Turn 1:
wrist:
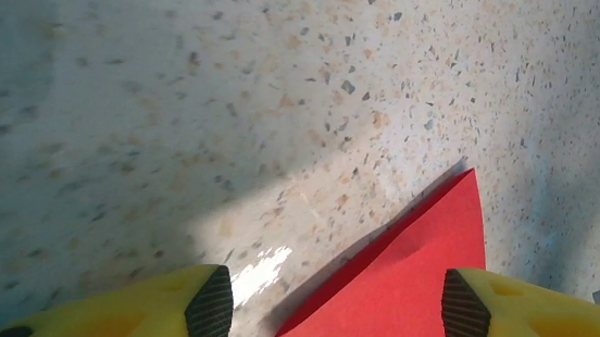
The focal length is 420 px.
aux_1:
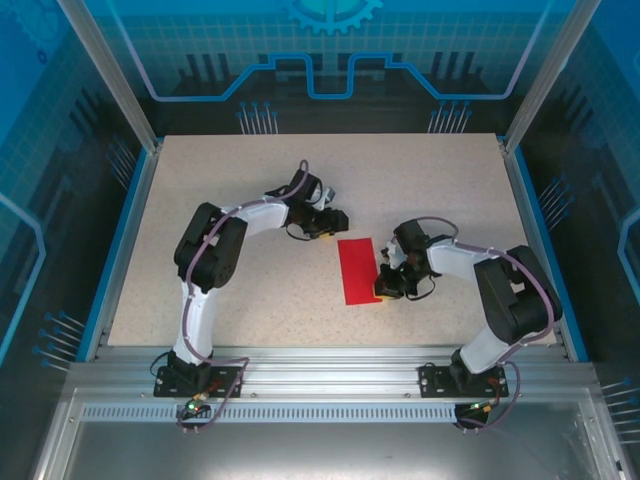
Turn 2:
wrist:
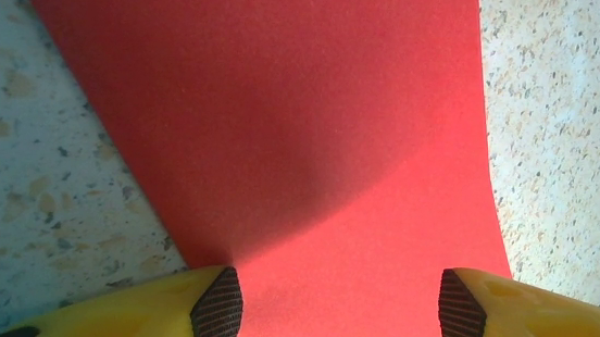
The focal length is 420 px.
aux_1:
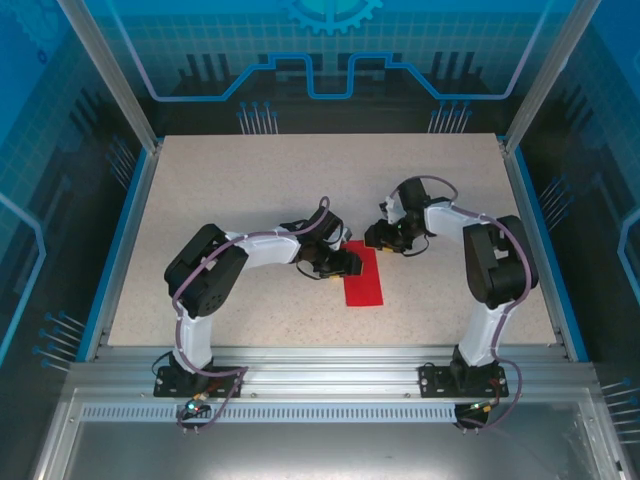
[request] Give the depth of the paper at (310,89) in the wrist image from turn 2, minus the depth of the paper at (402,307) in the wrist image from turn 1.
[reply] -54 mm
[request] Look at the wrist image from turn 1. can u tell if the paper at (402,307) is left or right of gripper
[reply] Right
